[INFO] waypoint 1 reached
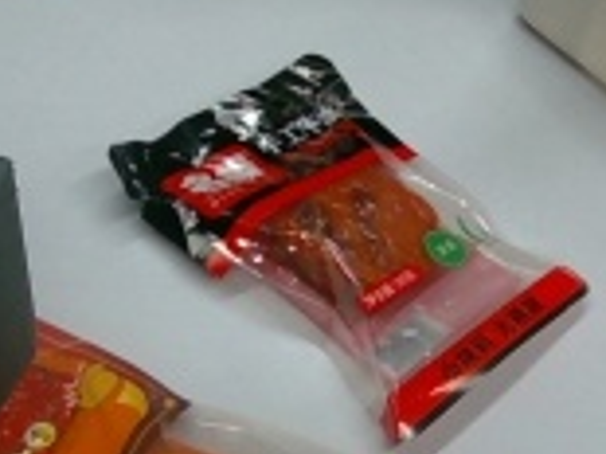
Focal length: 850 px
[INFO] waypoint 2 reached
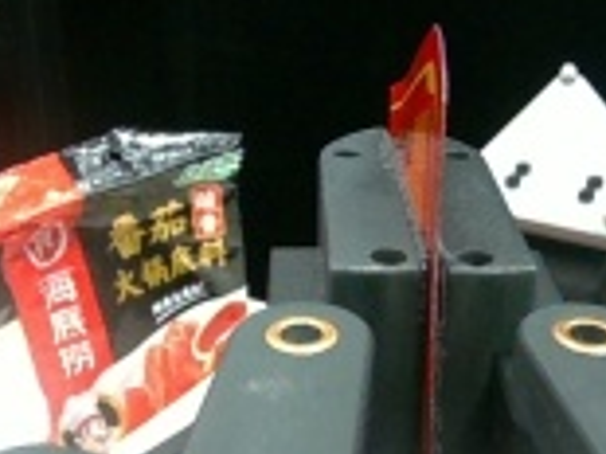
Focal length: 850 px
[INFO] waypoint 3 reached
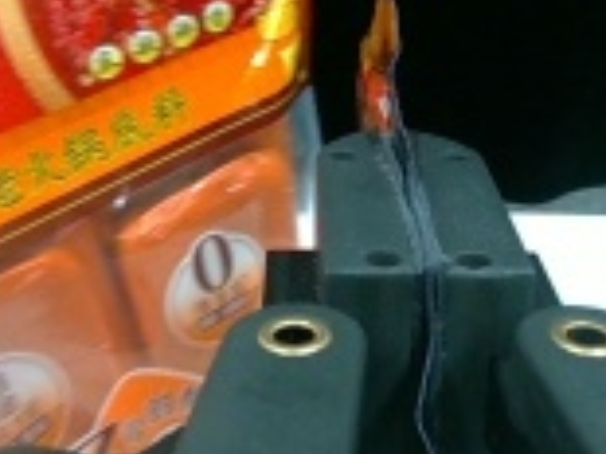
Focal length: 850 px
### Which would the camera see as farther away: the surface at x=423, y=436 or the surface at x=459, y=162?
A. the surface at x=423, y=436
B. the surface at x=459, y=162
B

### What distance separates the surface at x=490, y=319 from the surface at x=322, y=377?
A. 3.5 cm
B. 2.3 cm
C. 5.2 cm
B

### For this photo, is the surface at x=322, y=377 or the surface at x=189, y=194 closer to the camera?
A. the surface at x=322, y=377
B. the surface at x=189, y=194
A

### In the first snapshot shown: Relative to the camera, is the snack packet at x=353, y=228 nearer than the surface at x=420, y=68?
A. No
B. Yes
B

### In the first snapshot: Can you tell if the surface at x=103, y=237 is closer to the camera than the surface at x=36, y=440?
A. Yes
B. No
B

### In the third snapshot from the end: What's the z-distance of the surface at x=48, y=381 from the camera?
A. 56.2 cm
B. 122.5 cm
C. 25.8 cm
C

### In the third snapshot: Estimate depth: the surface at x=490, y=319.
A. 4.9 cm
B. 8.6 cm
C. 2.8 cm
B

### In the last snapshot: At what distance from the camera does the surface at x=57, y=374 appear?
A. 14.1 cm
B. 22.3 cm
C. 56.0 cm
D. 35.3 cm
B

